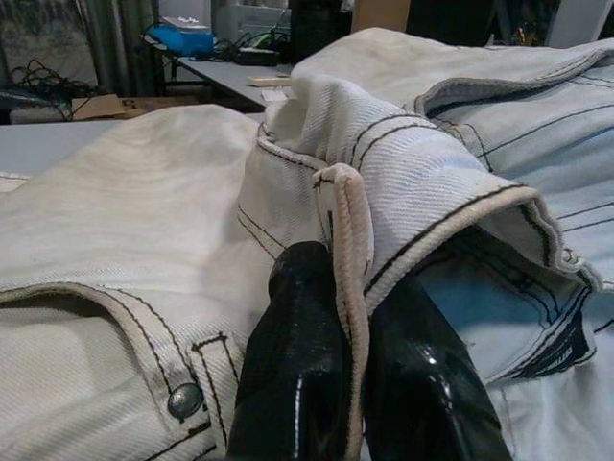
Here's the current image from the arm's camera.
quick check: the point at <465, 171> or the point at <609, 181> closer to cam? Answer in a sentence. Of the point at <465, 171> and the point at <609, 181>, the shallower in depth is the point at <465, 171>.
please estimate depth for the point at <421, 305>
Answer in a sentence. The depth at the point at <421, 305> is 63 mm.
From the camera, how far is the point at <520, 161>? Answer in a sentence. Measured from the camera, the point at <520, 161> is 130 mm away.
